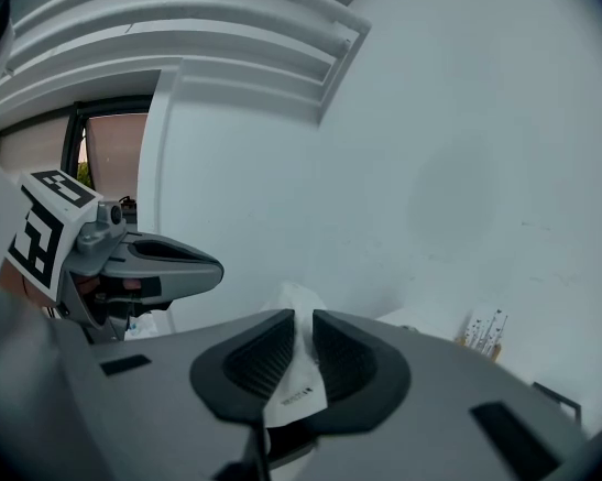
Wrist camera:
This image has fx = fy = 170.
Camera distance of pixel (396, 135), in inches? Close to 17.1 inches.
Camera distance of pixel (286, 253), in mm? Depth: 1017 millimeters.
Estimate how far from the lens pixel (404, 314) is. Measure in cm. Pixel (404, 314) sits about 42.6 centimeters away.
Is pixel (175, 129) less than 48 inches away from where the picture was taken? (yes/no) yes
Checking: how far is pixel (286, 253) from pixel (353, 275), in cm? ~47.4 centimeters
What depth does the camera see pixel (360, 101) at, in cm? I'd say 55.9 centimeters.
